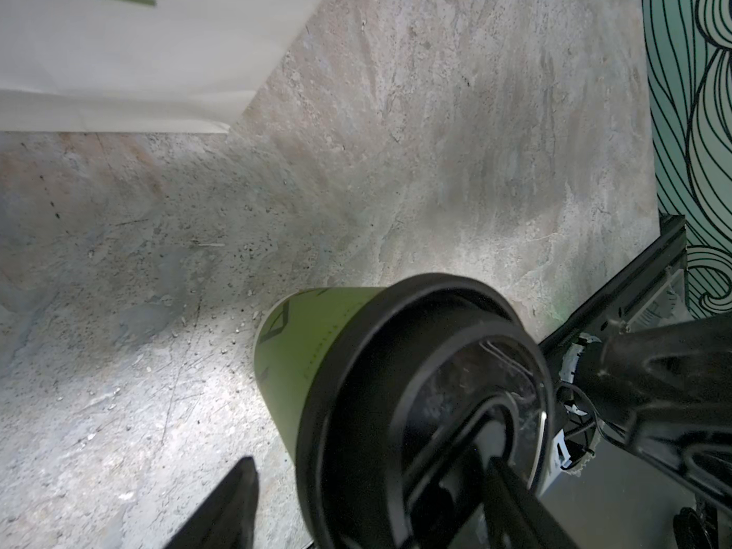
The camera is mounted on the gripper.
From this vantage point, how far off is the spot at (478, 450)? That's 9.4 cm.
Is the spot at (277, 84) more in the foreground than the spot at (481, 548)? No.
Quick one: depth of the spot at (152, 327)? Roughly 15.8 cm from the viewpoint.
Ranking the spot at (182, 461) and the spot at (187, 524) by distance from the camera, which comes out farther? The spot at (182, 461), it's more distant.
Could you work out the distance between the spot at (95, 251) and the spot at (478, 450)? Somewhere around 16.1 cm.
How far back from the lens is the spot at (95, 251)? Close to 14.5 cm.
